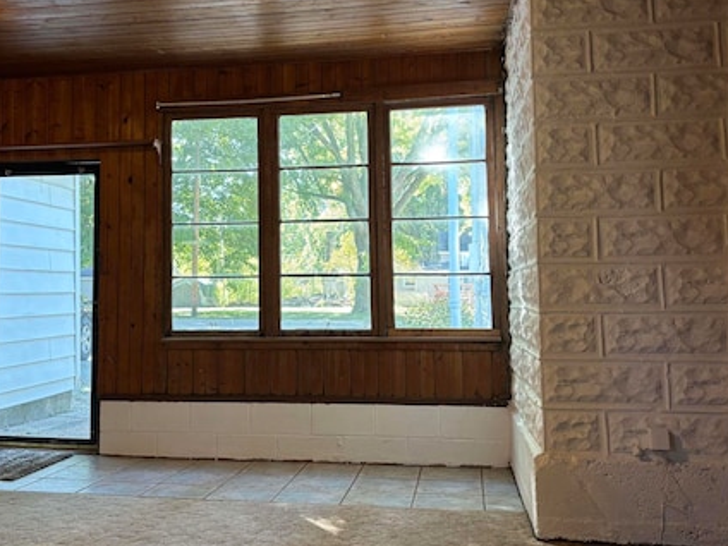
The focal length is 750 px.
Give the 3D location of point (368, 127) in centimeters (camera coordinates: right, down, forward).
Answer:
(3, -100, 513)

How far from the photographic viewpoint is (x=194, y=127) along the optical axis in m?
5.28

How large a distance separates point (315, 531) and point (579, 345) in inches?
59.7

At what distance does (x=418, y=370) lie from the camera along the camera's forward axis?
505 cm

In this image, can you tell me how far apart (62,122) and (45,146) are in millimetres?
219

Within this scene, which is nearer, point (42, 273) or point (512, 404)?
point (512, 404)

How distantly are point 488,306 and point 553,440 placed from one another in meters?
1.57

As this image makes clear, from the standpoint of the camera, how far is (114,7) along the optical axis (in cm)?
412

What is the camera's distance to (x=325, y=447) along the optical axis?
16.7 feet

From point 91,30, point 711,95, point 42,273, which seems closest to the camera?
point 711,95

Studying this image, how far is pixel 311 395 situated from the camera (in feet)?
16.9

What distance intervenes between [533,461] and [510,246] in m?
1.59

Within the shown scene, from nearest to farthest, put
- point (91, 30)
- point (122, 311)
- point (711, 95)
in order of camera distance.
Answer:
point (711, 95) → point (91, 30) → point (122, 311)

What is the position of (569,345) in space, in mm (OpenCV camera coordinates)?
(936, 330, 3539)

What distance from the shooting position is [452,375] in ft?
16.5

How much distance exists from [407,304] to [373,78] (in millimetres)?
1579

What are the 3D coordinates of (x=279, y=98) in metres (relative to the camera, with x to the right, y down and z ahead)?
(-0.60, -1.22, 5.16)

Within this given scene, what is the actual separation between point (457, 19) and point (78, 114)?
2.83 m

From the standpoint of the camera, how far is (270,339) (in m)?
5.16

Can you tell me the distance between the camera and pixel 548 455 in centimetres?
356

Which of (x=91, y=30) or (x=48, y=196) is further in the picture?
(x=48, y=196)

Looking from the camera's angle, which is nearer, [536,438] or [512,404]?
[536,438]

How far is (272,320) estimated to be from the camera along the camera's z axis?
518 cm
